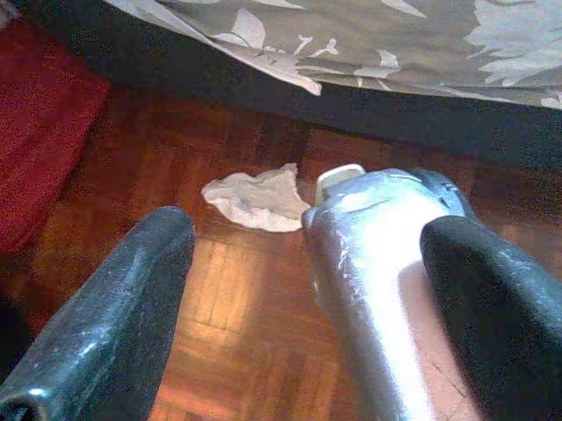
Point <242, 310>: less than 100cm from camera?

yes

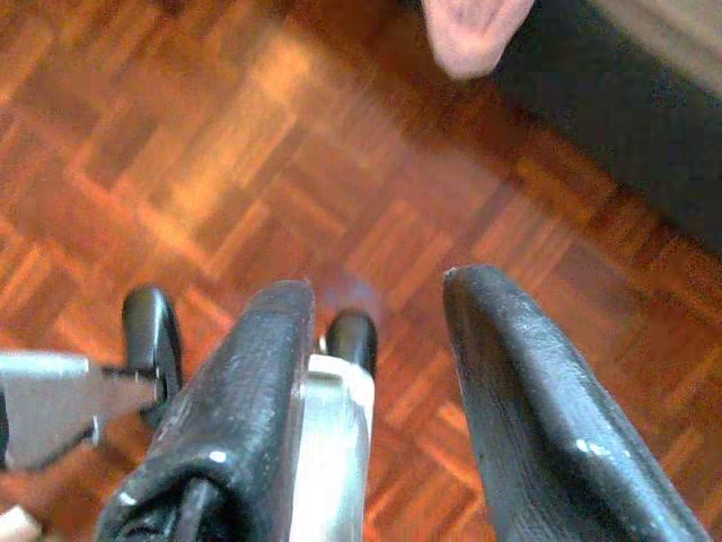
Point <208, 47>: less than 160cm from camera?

yes

